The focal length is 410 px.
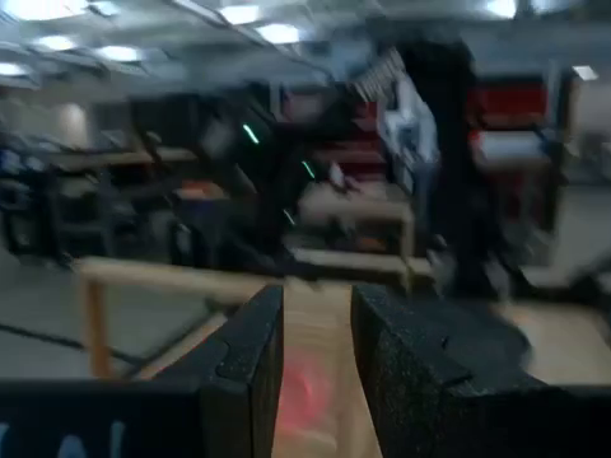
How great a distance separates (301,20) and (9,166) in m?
3.08

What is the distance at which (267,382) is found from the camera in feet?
0.24

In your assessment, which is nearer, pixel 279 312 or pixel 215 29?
pixel 279 312

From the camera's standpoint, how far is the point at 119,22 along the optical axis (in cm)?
400.7

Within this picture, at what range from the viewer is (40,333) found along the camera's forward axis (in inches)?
97.35

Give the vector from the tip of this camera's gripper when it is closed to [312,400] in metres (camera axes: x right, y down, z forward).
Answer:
(0.002, 0.166, 0.338)

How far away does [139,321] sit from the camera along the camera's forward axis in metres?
2.81

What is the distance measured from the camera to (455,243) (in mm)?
707

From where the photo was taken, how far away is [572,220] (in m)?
3.52

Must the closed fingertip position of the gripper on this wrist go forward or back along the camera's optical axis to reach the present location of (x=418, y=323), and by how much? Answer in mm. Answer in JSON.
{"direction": "back", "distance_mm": 29}

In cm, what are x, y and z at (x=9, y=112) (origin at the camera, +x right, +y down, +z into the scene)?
(-308.8, -121.6, 413.8)

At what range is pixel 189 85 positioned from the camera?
435.4 centimetres

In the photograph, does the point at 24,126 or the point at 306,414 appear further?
the point at 24,126

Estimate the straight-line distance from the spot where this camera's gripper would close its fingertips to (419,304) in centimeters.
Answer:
56.5

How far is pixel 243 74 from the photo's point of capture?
4353mm

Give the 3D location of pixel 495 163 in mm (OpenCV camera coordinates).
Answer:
(1211, -418, 2688)

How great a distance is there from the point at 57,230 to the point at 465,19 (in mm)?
4194

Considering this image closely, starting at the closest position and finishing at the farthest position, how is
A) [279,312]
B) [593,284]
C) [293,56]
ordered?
[279,312], [593,284], [293,56]

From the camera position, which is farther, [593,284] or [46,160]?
[46,160]

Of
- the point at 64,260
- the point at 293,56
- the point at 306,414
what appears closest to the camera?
the point at 306,414

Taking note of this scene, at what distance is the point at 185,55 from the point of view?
14.057 feet

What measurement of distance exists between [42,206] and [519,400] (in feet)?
15.11

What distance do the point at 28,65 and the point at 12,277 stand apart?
87.65 inches

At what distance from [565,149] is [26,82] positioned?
5268 mm

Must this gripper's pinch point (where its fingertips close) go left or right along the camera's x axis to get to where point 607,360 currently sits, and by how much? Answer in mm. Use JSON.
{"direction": "right", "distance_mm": 373}

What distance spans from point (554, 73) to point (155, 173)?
3637 mm

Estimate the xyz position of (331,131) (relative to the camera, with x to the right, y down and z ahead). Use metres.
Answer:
(0.030, -0.114, 0.487)
